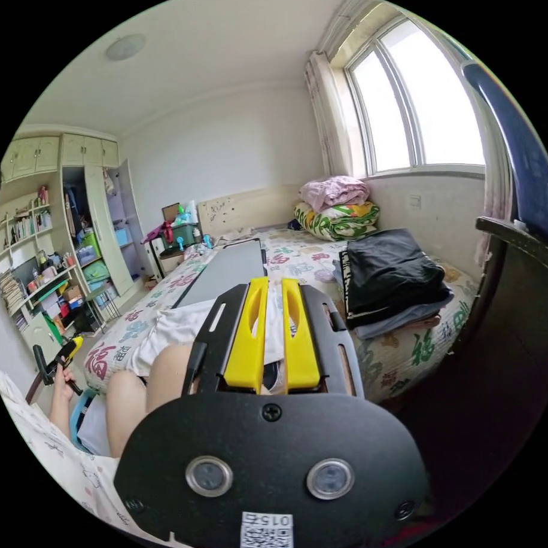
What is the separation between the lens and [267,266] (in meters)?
1.320

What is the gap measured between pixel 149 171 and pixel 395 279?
14.028 ft

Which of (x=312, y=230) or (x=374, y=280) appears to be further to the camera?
(x=312, y=230)

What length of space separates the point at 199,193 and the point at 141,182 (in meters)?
1.463

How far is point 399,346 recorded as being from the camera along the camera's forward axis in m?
0.444

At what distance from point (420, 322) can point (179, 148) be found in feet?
13.586

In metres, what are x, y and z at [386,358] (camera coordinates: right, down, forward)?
(0.386, 0.284, 0.451)

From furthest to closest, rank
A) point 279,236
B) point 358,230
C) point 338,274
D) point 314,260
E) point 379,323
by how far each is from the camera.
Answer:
point 279,236, point 358,230, point 314,260, point 338,274, point 379,323

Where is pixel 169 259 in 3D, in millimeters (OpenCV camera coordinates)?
(-1810, -263, 2562)

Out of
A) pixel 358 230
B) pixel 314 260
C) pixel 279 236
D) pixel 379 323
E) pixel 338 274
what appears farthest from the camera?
pixel 279 236

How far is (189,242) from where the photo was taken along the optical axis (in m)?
2.792

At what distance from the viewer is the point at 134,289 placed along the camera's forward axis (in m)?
2.860

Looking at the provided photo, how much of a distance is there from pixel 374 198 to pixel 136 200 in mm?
4396

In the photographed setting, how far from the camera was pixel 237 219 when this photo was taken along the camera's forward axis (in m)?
3.059

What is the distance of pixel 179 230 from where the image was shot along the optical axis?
269.7 centimetres

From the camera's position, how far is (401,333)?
46.4cm

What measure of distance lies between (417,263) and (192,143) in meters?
3.847

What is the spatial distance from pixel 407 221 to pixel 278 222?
7.291 feet

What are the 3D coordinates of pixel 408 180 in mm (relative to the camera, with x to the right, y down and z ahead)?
(1188, -842, 1068)

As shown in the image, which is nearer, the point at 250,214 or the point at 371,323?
the point at 371,323

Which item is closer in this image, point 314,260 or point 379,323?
point 379,323

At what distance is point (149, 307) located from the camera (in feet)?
3.336

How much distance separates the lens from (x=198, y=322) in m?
0.720
